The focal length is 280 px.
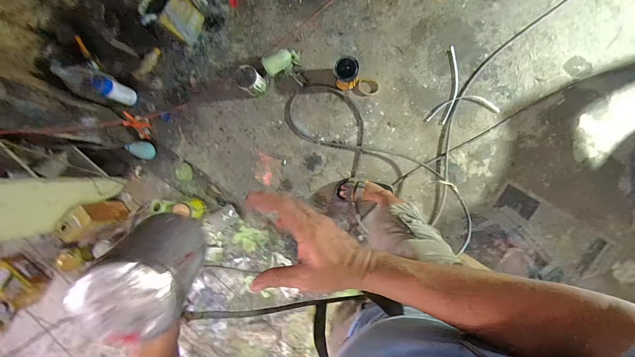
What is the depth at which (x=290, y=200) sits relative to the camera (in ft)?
1.096

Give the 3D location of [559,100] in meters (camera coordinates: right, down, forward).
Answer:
(1.030, -0.332, 1.193)

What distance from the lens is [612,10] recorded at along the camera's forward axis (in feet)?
3.794

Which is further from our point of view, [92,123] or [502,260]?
[92,123]

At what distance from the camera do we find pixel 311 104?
1319 mm

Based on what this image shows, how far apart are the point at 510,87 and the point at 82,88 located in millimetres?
1858

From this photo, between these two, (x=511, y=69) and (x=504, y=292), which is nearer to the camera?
(x=504, y=292)

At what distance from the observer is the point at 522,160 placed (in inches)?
47.23

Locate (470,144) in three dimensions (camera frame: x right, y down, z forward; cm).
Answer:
(67.2, -14.9, 122.8)

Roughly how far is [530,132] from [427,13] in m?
0.688

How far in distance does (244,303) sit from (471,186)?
3.963ft

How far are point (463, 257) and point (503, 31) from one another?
101.5 cm

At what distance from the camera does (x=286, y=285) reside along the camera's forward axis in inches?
12.55

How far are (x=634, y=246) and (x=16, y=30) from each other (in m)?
2.820

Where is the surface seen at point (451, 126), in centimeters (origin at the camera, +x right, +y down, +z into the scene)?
(59.6, -23.1, 124.1)

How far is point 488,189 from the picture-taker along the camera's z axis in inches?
48.07

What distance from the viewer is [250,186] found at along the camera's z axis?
1.356 metres

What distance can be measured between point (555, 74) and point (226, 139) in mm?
1495

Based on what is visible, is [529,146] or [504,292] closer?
[504,292]

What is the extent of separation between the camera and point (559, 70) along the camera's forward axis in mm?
1192

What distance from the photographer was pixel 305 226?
317mm
